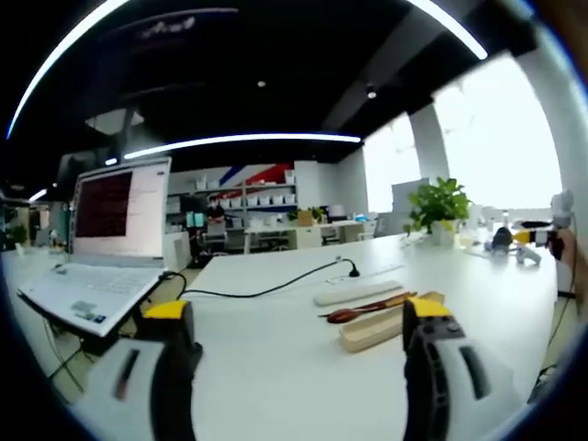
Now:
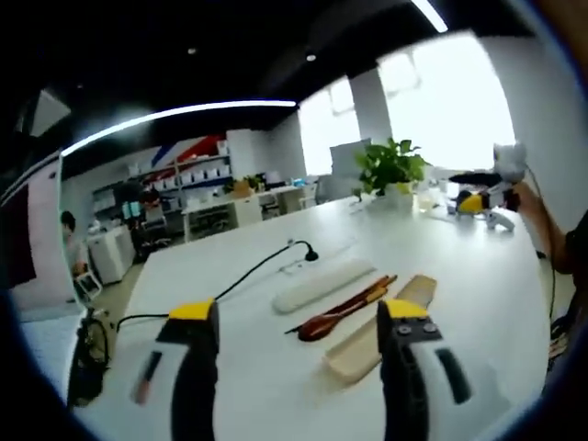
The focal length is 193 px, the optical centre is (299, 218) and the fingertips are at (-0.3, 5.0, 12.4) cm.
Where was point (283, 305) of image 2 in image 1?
[321, 301]
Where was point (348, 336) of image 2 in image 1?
[362, 320]
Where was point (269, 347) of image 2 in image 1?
[302, 324]
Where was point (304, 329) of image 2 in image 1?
[333, 315]
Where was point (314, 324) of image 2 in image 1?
[341, 313]
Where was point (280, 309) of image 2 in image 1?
[319, 303]
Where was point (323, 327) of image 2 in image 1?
[346, 315]
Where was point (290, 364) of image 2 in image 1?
[315, 335]
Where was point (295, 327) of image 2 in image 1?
[325, 314]
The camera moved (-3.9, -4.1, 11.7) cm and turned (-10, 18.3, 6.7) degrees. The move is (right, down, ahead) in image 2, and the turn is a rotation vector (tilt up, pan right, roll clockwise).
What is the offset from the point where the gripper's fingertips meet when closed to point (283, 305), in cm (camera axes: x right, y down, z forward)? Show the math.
In image 1: (321, 301)
Lens distortion: small
Corrected for the turn = (321, 301) rotated by (10, -18.3, -6.7) degrees = (266, 264)
Disparity in y = 264 - 305 = -41 px
Pixels from centre = 264 - 218 = 46 px
Depth = (focal length × move down - pixels from centre × move ahead) / disparity = (193 × (-4.1) - 46 × 11.7) / (-41) = (-791.3 - 538.2) / (-41) = -1329.5 / (-41) = 32.4 cm
Right of the camera ≈ -2.9 cm
Down from the camera ≈ 15.9 cm
From the fingertips = (right, down, depth) - fingertips = (-2.9, 15.9, 32.4) - (-0.3, 5.0, 12.4) = (-2.6, 10.9, 20.0) cm
Would the fingertips close on that exact spot? no
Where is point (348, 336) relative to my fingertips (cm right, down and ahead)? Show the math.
In image 1: (362, 320)
Lens distortion: too large to triangulate
Estimated depth ≈ 21.5 cm
Right of the camera ≈ 6.5 cm
Down from the camera ≈ 15.8 cm
From the fingertips = (right, down, depth) - fingertips = (6.5, 15.8, 21.5) - (-0.3, 5.0, 12.4) = (6.8, 10.8, 9.1) cm
Would the fingertips close on that exact spot? no
